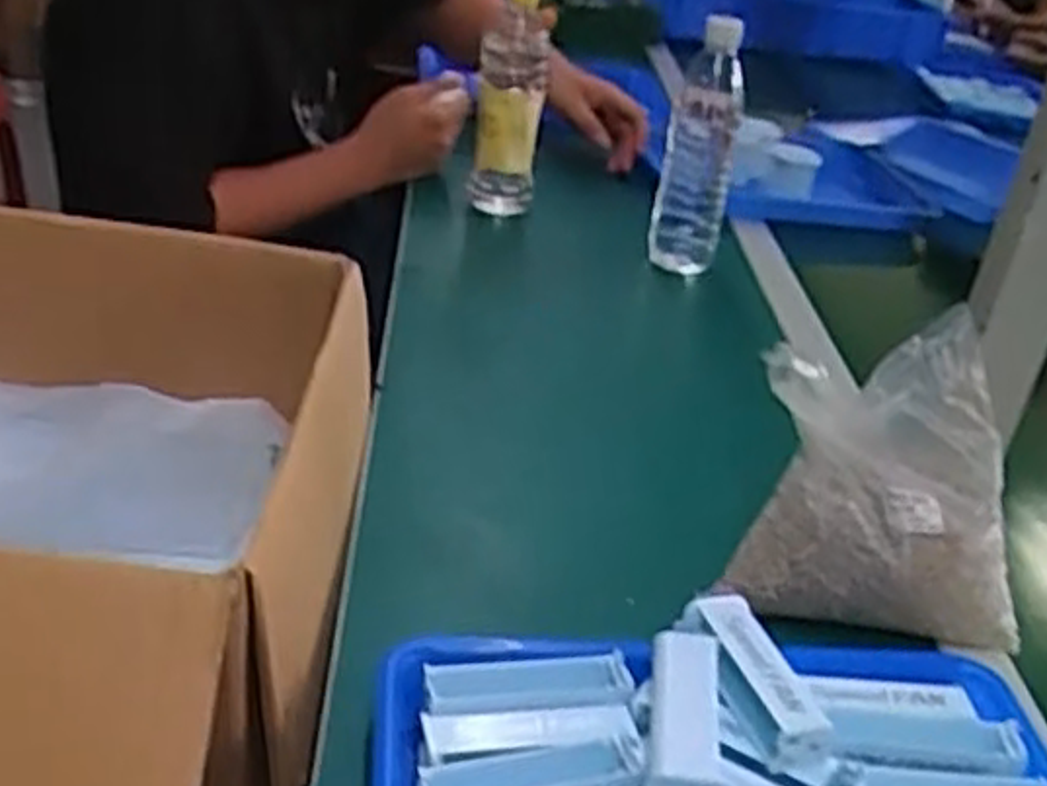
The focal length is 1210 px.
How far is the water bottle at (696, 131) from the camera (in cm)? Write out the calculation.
Edges: (726, 15), (675, 276)
Real span ~ 25.2 cm
Span in pixels = sqrt((726 - 675)**2 + (276 - 15)**2) = 266 px
Distance = focal length * real span / span in pixels = 1210 * 25.2 / 266 = 114.6 cm
